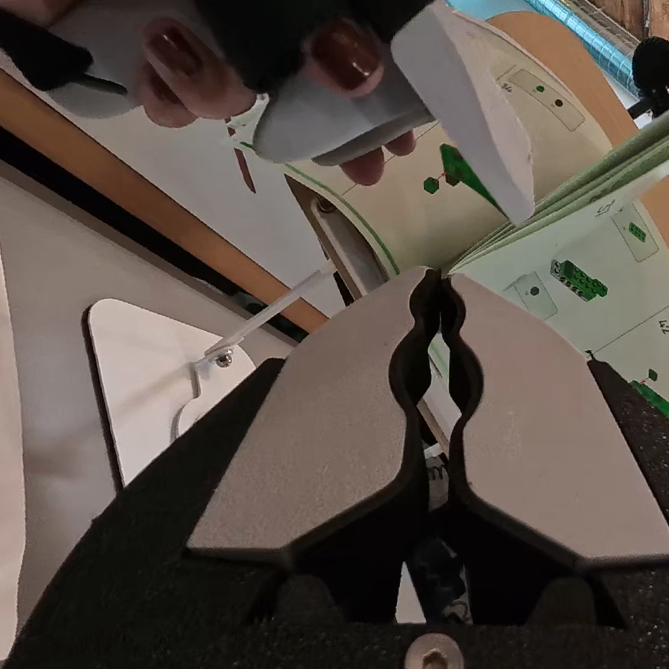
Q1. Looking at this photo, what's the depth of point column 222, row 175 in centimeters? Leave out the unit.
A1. 57.1

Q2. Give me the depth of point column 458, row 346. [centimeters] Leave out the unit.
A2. 9.8

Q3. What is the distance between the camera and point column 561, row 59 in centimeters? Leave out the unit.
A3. 32.7

